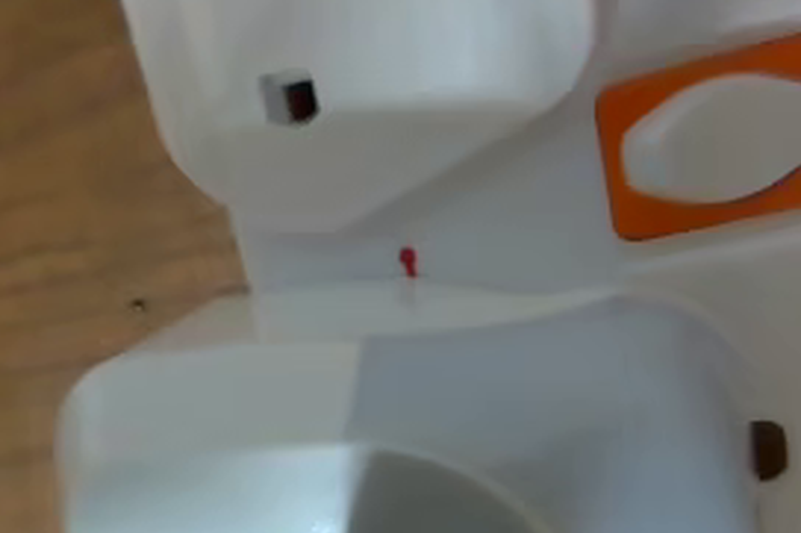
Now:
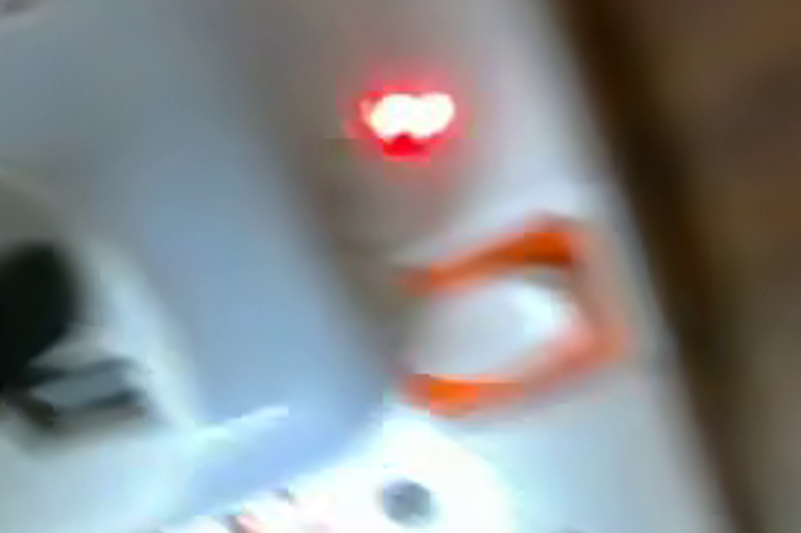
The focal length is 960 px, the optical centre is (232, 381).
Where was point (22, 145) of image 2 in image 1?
[510, 458]
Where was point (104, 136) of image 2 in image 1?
[590, 469]
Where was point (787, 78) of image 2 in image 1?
out of view
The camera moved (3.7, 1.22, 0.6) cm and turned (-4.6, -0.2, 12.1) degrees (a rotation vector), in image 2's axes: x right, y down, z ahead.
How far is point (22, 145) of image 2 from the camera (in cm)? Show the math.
Match in image 1: (510, 458)
Lens distortion: small
Corrected for the turn = (510, 458) rotated by (4.6, 0.2, -12.1) degrees = (515, 321)
Parallax in x = 515 − 22 = 493 px
Pixels from centre = 515 − 232 = 283 px
Depth = (focal length × move right − pixels from centre × move ahead) / parallax = (960 × 3.7 − 283 × 0.6) / 493 = (3552 − 169.8) / 493 = 3382.2 / 493 = 6.9 cm
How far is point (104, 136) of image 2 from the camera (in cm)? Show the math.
Match in image 1: (590, 469)
Lens distortion: small
Corrected for the turn = (590, 469) rotated by (4.6, 0.2, -12.1) degrees = (596, 315)
Parallax in x = 596 − 104 = 492 px
Pixels from centre = 596 − 232 = 364 px
Depth = (focal length × move right − pixels from centre × move ahead) / parallax = (960 × 3.7 − 364 × 0.6) / 492 = (3552 − 218.4) / 492 = 3333.6 / 492 = 6.8 cm
